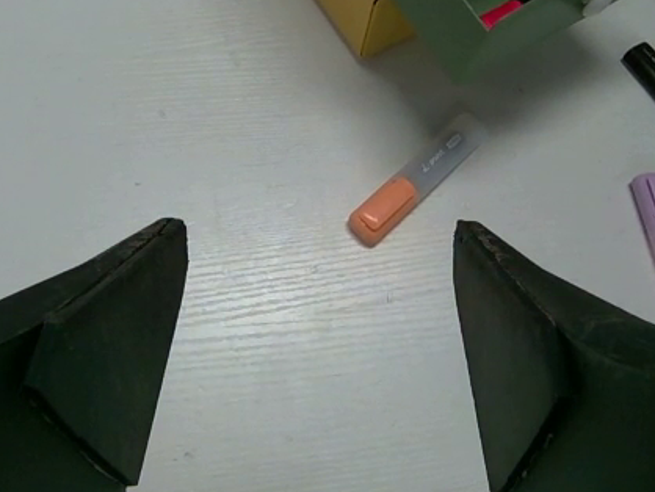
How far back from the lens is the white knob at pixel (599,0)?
13.8 inches
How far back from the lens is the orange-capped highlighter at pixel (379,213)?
15.1 inches
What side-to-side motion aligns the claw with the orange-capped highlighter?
Right by 1.2 inches
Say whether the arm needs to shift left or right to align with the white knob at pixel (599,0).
Right
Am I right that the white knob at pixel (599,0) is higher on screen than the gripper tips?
Yes
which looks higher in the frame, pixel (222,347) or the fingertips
The fingertips
